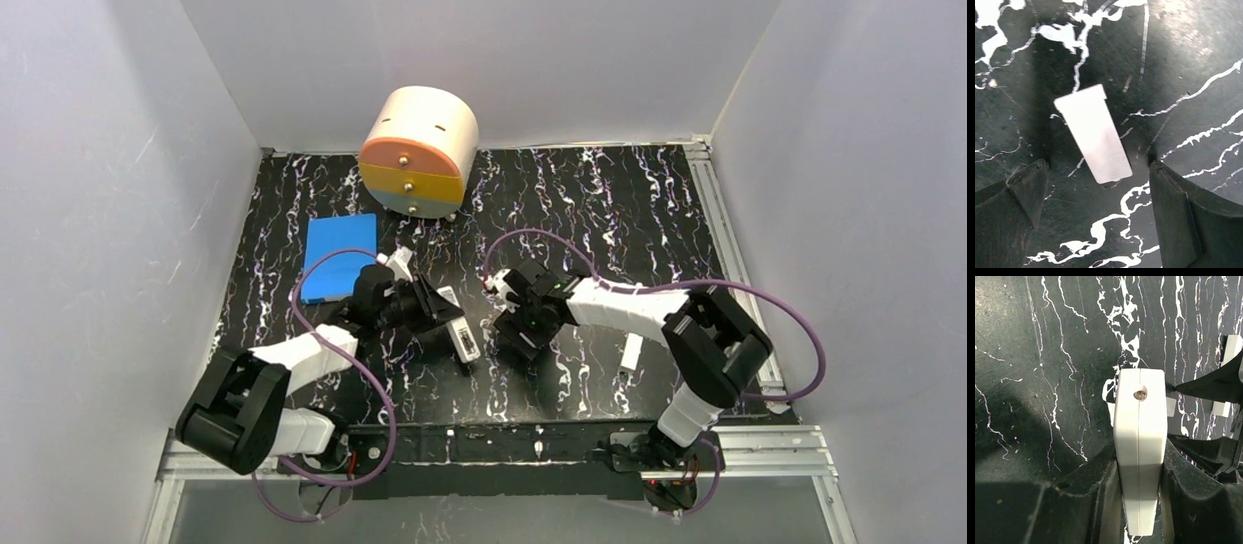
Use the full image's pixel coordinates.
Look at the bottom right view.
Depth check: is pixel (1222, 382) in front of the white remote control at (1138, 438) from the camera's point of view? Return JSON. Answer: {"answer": false}
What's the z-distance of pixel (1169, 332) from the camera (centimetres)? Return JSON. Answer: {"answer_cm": 28.0}
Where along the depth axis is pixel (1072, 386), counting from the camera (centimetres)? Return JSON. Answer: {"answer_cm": 19.1}
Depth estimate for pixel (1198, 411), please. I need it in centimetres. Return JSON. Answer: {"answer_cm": 38.6}
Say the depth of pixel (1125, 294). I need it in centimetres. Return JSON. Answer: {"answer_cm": 21.6}
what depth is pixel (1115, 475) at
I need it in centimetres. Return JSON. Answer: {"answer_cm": 10.0}
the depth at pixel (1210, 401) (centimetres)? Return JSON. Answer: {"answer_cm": 41.8}
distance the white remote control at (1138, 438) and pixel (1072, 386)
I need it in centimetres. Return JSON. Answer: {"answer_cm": 10.9}
